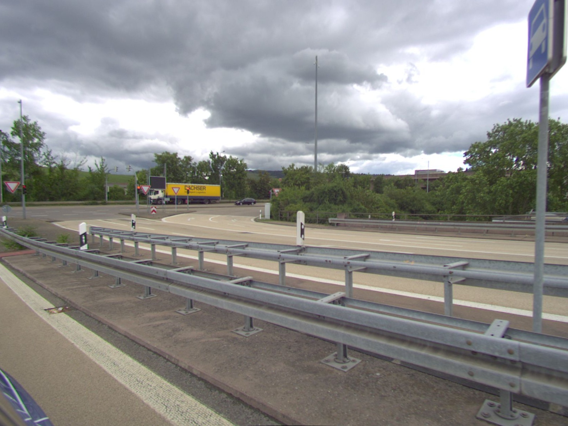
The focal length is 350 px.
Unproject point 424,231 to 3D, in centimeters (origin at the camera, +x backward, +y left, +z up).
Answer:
(-2126, -849, -113)

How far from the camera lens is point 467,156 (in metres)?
51.4

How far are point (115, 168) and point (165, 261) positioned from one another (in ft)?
199

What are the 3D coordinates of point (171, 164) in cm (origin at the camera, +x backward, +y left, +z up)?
(-7236, 2266, 957)

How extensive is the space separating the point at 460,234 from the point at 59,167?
65.2 metres

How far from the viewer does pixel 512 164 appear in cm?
4441

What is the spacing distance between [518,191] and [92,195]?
67270mm

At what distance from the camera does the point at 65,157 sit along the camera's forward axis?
62.3 meters

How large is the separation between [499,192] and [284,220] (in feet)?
88.3

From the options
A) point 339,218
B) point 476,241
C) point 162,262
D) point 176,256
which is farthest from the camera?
point 339,218

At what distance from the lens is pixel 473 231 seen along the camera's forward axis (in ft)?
66.1

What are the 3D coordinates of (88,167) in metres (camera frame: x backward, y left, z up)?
(-64.58, 35.02, 7.93)

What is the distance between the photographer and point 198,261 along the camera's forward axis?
28.7ft

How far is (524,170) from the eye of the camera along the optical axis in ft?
148

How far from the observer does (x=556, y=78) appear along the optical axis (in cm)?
252

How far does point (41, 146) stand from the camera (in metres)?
57.9

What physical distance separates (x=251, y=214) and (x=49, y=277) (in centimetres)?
4138

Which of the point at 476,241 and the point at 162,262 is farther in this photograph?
the point at 476,241

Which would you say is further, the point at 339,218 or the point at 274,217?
the point at 274,217

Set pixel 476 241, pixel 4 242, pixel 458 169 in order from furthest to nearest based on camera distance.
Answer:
pixel 458 169 > pixel 4 242 > pixel 476 241

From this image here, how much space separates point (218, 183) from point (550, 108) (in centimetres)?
7920

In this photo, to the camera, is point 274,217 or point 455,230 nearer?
point 455,230

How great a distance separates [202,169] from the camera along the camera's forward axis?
75.9 metres
